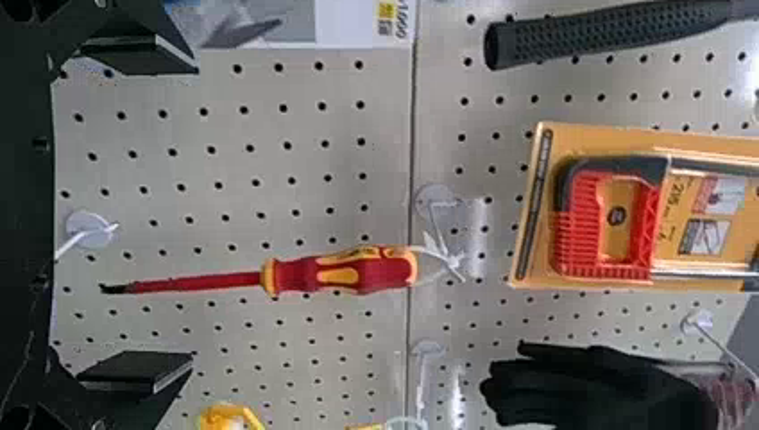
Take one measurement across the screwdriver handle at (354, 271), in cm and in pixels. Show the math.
Actual span ≈ 9.9 cm
Opposite edges: (264, 285), (416, 262)
Span in the image = sqrt((416 - 264)^2 + (285 - 262)^2) = 154 px
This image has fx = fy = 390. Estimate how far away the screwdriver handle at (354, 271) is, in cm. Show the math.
Distance = focal length * actual span / span in the image = 390 * 9.9 / 154 = 25.1 cm
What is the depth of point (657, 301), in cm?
43.3
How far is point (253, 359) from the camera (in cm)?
39.6
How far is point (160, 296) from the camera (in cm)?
34.9
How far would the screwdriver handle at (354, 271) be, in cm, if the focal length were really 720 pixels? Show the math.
Distance = focal length * actual span / span in the image = 720 * 9.9 / 154 = 46.3 cm
